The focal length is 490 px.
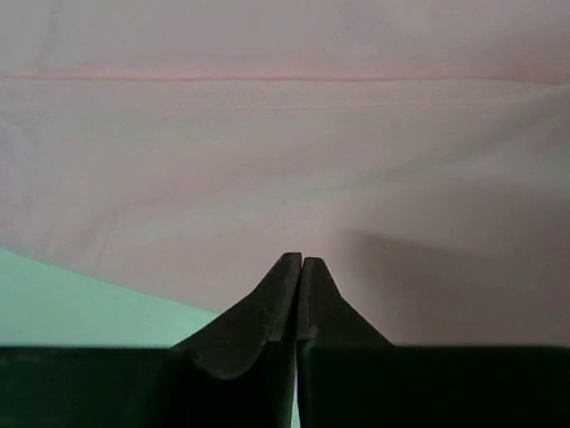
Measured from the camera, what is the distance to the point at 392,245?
0.18m

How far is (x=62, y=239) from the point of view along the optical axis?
308 millimetres

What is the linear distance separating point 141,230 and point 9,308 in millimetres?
197

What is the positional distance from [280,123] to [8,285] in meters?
0.29

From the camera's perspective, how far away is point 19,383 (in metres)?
0.04

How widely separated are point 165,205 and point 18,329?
0.23m

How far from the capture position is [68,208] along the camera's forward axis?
29.3 centimetres

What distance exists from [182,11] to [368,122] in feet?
0.27

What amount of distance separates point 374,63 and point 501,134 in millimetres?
45

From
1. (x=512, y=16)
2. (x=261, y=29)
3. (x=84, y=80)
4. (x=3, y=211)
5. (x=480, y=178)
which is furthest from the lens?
(x=3, y=211)

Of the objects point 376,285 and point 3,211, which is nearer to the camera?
point 376,285

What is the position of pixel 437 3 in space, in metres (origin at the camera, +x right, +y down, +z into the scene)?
(0.044, -0.060, 0.137)

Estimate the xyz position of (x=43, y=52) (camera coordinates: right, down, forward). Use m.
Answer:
(-0.113, -0.076, 0.237)

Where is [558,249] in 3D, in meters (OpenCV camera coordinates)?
(0.085, 0.011, 0.146)

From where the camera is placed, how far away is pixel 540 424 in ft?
0.10

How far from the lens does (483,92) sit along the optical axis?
138 mm

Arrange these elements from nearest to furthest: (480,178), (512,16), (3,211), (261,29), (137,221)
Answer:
1. (512,16)
2. (480,178)
3. (261,29)
4. (137,221)
5. (3,211)

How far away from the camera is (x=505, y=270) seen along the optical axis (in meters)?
0.16

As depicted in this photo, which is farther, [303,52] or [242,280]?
[242,280]

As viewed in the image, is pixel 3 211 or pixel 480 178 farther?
pixel 3 211

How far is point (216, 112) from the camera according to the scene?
196mm

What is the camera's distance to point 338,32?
0.16 meters

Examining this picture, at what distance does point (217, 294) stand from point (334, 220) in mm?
88
